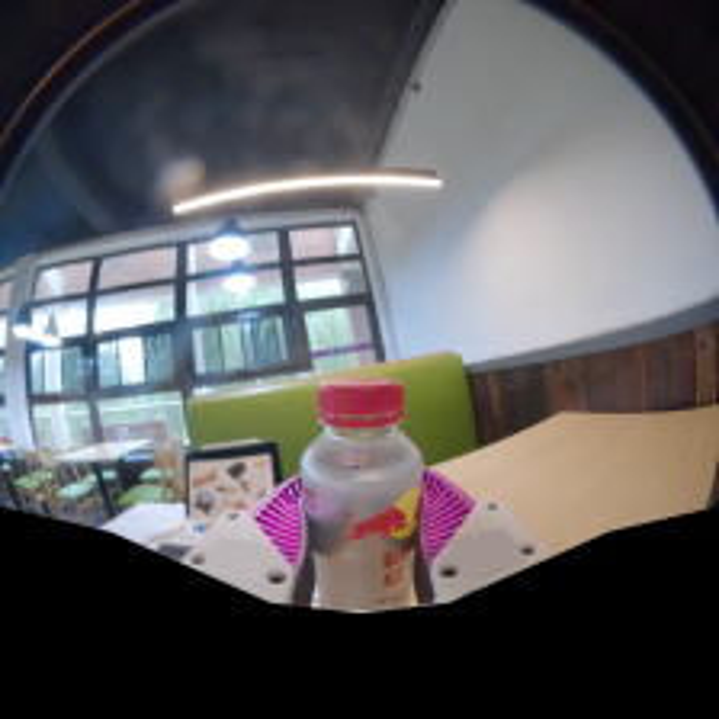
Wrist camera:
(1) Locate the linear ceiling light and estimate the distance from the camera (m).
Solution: (306, 184), 1.0 m
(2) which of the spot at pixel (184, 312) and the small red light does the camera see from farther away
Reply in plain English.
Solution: I don't see the small red light anywhere in the frame.
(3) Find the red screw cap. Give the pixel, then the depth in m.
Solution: (364, 402), 0.1 m
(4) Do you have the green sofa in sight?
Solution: yes
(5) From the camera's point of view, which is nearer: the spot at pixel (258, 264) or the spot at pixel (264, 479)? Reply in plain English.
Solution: Going with the spot at pixel (264, 479).
